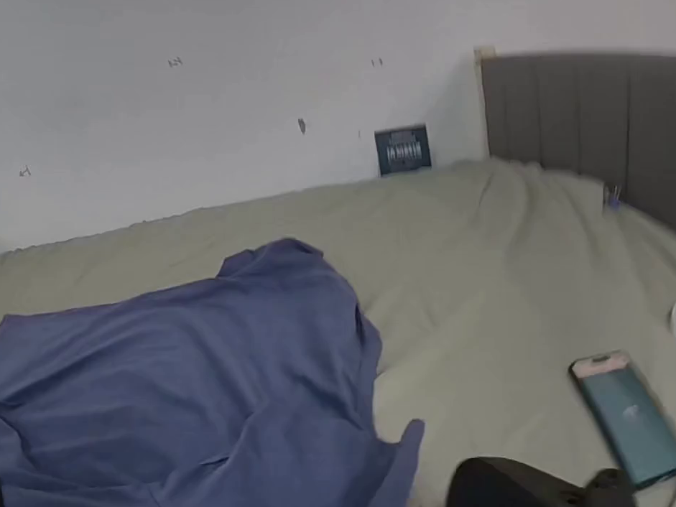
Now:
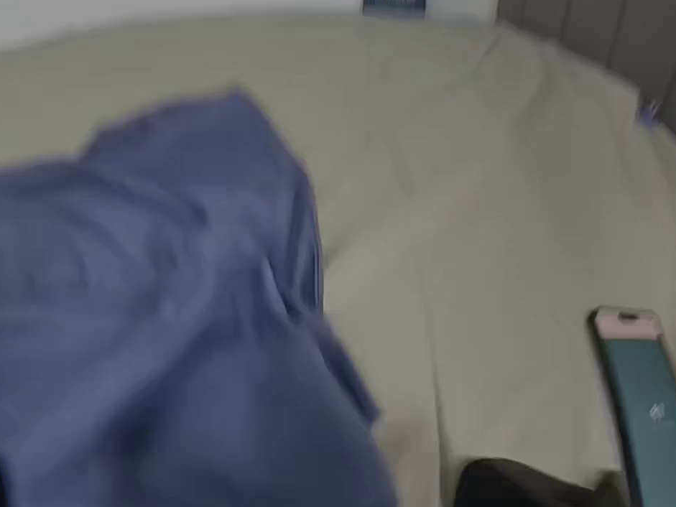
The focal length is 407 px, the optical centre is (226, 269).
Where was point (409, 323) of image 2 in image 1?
[447, 404]
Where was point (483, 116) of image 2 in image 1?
[483, 254]
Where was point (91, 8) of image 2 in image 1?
[156, 202]
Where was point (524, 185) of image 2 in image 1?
[516, 299]
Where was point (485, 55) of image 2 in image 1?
[482, 197]
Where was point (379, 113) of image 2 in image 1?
[408, 273]
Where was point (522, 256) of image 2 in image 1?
[518, 347]
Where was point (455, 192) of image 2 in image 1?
[467, 318]
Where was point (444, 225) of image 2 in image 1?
[462, 342]
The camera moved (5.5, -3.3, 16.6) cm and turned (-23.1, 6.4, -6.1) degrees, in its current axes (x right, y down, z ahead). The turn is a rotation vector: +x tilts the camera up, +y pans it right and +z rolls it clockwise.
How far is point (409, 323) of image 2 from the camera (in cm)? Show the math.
Match in image 1: (447, 404)
Lens distortion: too large to triangulate
Depth ≈ 23.9 cm
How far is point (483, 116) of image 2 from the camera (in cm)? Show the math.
Match in image 1: (483, 254)
Lens distortion: too large to triangulate
Depth ≈ 39.9 cm
